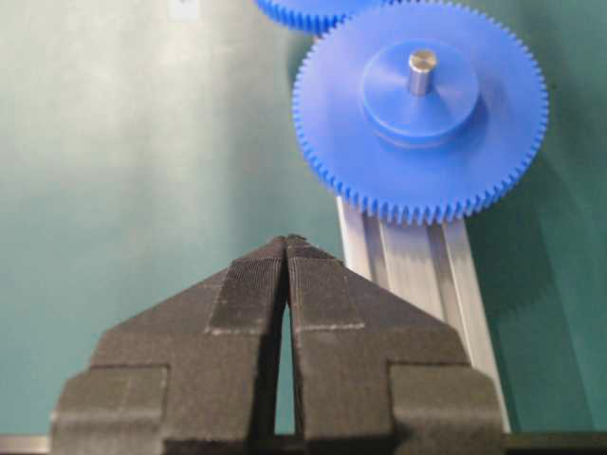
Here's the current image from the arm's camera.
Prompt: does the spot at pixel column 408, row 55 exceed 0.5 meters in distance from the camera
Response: no

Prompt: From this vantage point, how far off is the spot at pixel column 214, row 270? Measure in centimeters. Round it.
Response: 33 centimeters

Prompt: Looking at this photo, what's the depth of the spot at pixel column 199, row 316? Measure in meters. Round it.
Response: 0.10 meters

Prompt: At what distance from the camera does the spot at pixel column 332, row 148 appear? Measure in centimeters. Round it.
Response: 29 centimeters

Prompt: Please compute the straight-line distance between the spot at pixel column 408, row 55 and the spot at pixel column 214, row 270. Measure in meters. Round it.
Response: 0.15 meters

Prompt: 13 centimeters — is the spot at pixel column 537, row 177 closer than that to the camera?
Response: no

